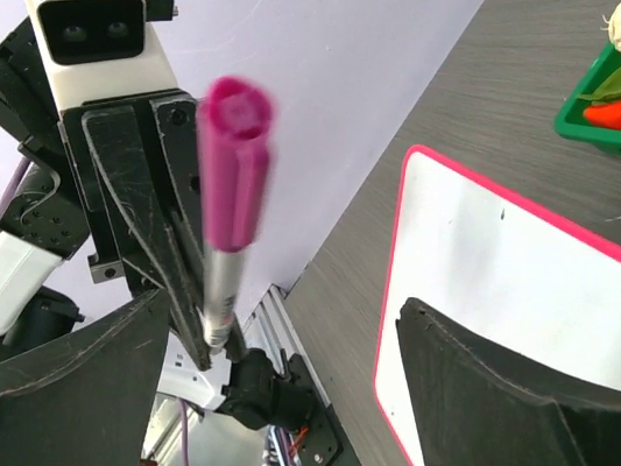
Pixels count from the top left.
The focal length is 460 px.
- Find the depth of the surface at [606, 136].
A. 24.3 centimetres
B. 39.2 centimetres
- B. 39.2 centimetres
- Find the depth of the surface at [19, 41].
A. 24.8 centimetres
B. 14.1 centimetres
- A. 24.8 centimetres
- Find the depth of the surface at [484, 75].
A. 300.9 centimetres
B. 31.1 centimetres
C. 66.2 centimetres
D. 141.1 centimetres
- C. 66.2 centimetres
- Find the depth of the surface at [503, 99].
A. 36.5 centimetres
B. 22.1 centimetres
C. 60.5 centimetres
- C. 60.5 centimetres
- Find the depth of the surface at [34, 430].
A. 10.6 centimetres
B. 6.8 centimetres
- B. 6.8 centimetres
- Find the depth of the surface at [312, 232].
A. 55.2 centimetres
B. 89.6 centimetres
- B. 89.6 centimetres
